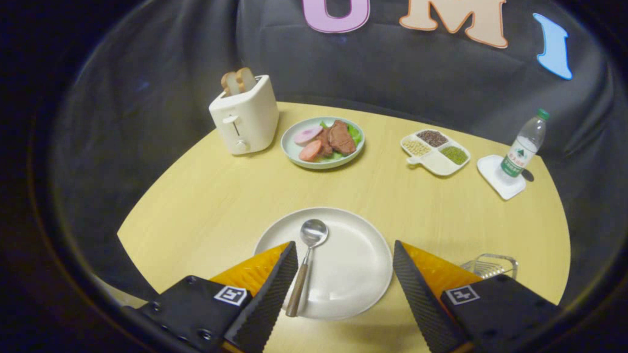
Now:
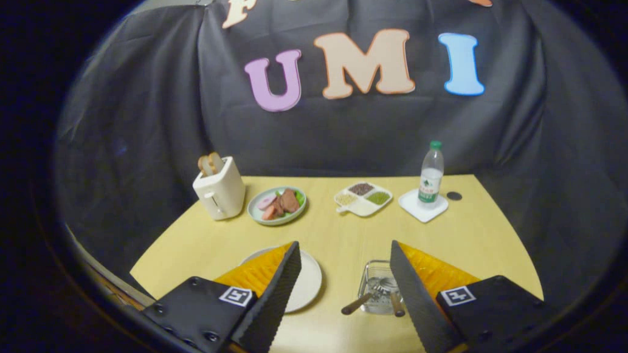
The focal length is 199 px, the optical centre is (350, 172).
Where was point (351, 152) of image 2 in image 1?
[421, 93]
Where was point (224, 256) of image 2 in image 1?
[239, 208]
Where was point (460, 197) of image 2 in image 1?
[532, 178]
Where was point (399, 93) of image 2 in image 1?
[489, 45]
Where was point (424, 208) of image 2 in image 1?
[503, 181]
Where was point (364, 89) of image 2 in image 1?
[451, 28]
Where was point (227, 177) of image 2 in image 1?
[257, 99]
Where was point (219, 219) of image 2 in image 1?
[239, 154]
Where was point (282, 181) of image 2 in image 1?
[331, 112]
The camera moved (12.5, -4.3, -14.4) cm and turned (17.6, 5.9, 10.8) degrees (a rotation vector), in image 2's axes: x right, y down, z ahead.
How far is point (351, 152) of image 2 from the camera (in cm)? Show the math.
Same point in image 1: (421, 93)
Lens distortion: too large to triangulate
Depth ≈ 82.0 cm
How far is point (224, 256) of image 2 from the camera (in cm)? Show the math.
Same point in image 1: (239, 208)
Lens distortion: too large to triangulate
Depth ≈ 43.2 cm
